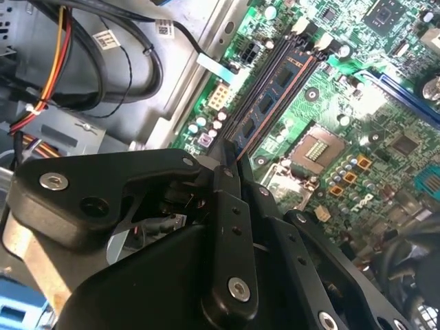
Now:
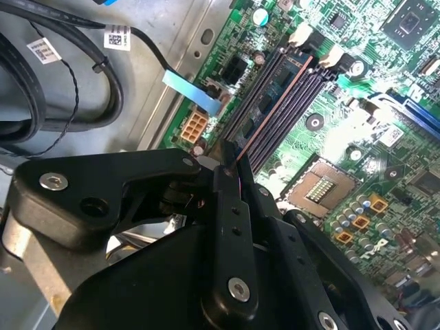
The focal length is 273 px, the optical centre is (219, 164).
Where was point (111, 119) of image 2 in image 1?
[153, 93]
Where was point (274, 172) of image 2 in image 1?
[280, 134]
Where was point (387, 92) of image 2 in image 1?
[368, 69]
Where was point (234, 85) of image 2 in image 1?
[249, 65]
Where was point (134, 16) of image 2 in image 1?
[174, 12]
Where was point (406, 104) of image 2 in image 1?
[382, 79]
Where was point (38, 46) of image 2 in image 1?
[102, 36]
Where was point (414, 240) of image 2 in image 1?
[393, 193]
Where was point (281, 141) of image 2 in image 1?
[285, 110]
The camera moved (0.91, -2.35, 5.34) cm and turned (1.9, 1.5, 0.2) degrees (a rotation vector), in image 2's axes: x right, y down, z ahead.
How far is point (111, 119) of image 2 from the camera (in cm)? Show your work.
Match in image 1: (153, 93)
Lens distortion: small
With the camera's turn undone = (153, 93) rotated by (-1.9, -1.5, -0.2) degrees = (146, 102)
Disparity in x = 146 - 111 = 35 px
Pixels from centre = 146 - 219 = -73 px
Depth = (focal length * move right - pixels from centre * move ahead) / disparity = (273 * 0.91 - (-73) * 5.34) / 35 = (248.43 - (-389.82)) / 35 = 638.25 / 35 = 18.2 cm
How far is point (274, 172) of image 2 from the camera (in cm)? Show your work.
Match in image 1: (280, 134)
Lens distortion: small
With the camera's turn undone = (280, 134) rotated by (-1.9, -1.5, -0.2) degrees = (272, 143)
Disparity in y = 143 - 172 = -29 px
Pixels from centre = 143 - 164 = -21 px
Depth = (focal length * move down - pixels from centre * move ahead) / disparity = (273 * (-2.35) - (-21) * 5.34) / (-29) = (-641.55 - (-112.14)) / (-29) = -529.41 / (-29) = 18.3 cm
